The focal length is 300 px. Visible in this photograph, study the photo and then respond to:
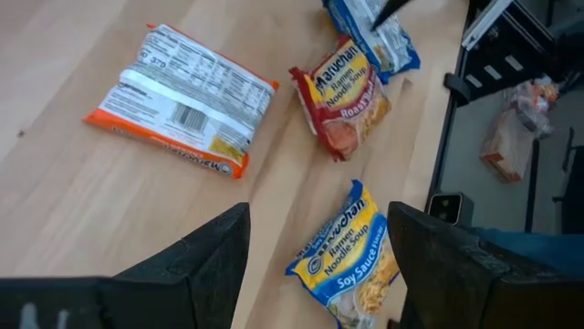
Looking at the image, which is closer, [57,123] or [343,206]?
[57,123]

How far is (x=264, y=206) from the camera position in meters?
0.30

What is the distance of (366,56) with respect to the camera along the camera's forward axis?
36.6 cm

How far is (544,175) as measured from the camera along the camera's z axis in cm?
204.4

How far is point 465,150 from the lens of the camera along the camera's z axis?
1700 millimetres

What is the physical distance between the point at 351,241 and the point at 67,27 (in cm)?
33.2

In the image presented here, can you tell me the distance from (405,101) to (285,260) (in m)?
0.28

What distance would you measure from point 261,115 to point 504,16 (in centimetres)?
54.6

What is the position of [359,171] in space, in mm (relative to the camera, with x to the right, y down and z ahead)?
(81, 5, 365)

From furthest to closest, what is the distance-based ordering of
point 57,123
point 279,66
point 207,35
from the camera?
point 279,66, point 207,35, point 57,123

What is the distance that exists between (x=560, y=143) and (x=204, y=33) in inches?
112.57

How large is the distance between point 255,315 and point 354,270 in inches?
4.22

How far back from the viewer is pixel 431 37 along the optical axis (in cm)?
47.4

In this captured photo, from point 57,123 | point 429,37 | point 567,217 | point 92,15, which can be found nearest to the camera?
point 57,123

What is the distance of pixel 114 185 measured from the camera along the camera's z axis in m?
0.25

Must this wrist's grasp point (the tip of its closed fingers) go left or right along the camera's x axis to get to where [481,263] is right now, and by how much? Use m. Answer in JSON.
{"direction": "right", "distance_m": 0.029}

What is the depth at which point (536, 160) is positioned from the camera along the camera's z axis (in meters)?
2.03

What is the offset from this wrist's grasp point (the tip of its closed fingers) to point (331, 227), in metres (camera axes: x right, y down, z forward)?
(0.028, 0.042, 0.196)

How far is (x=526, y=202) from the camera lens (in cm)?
188.4

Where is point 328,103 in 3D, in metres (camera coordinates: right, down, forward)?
(0.036, -0.069, 0.320)

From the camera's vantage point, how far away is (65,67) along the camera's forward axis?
251 millimetres

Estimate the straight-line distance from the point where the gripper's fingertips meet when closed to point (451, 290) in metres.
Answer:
0.05

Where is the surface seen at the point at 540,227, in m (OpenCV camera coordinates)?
(1.611, 0.389, 1.911)

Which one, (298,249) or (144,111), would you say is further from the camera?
(298,249)

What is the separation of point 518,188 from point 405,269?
226.9cm

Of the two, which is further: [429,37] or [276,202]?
[429,37]

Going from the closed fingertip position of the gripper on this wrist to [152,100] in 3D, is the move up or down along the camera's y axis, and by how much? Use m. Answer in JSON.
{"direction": "up", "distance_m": 0.076}
